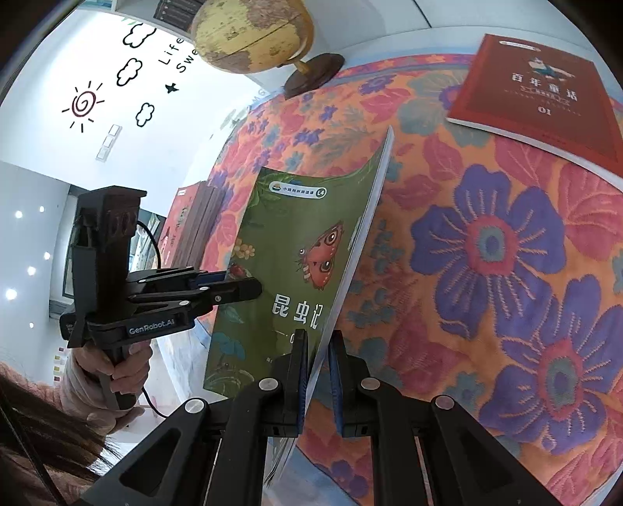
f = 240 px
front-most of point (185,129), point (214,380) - Point (214,380)
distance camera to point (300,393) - 8 centimetres
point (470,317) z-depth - 11 centimetres
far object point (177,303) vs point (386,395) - Point (177,303)
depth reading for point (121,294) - 16 centimetres
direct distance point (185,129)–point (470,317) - 181 centimetres
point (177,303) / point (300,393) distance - 13 centimetres
